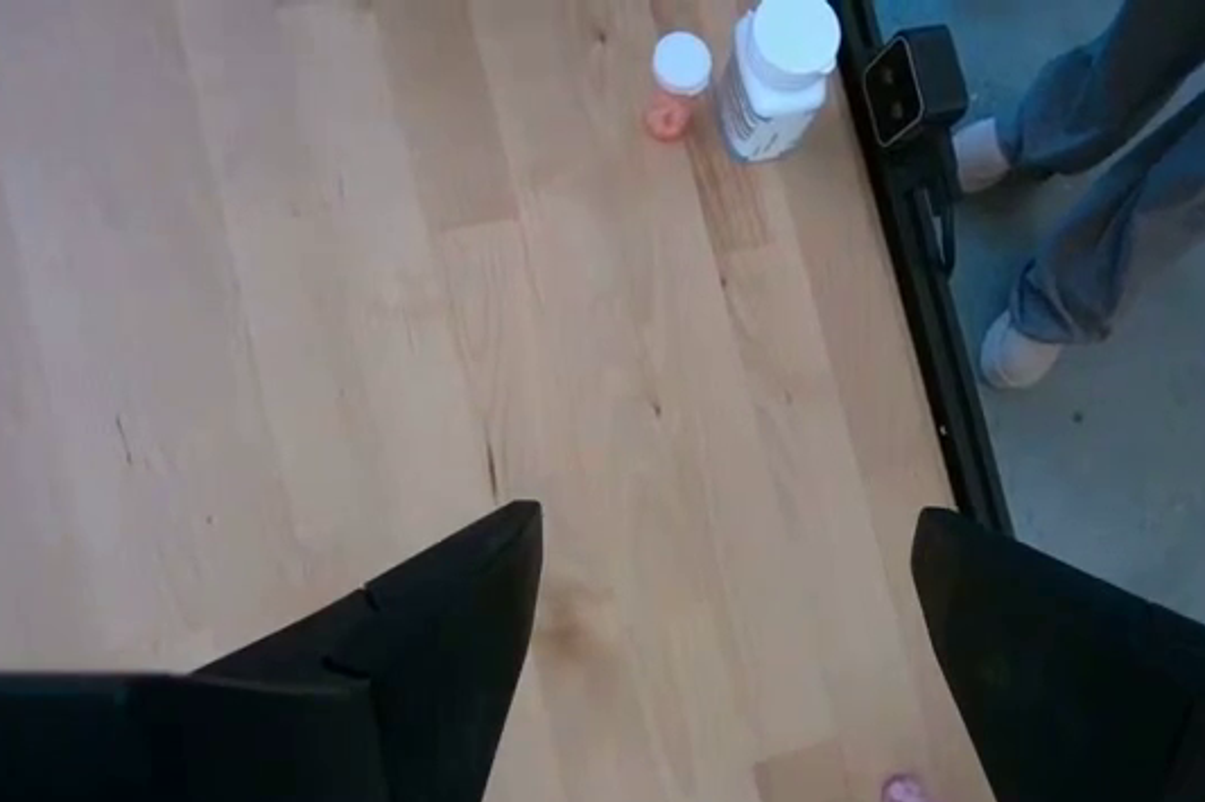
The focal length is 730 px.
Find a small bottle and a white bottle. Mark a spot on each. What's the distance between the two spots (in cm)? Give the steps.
Small bottle: at (681, 55), depth ≈ 33.9 cm
White bottle: at (785, 80), depth ≈ 32.9 cm
Difference in the image plane ≈ 4.9 cm
Depth difference = 33.9 - 32.9 = 1.0 cm
Distance = sqrt(difference in the image plane^2 + depth difference^2) = sqrt(4.9^2 + 1.0^2) = 5.0 cm
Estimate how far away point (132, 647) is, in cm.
34.6
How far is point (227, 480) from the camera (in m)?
0.36
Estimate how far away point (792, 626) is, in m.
0.39
